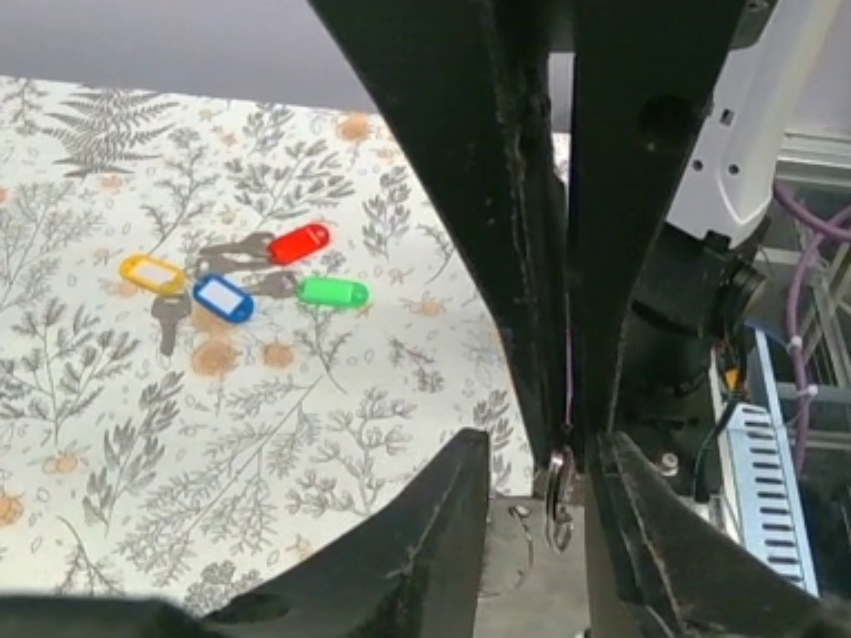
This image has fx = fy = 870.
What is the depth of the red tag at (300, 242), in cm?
63.1
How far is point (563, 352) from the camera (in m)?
0.144
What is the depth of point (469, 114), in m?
0.104
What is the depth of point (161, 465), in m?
0.495
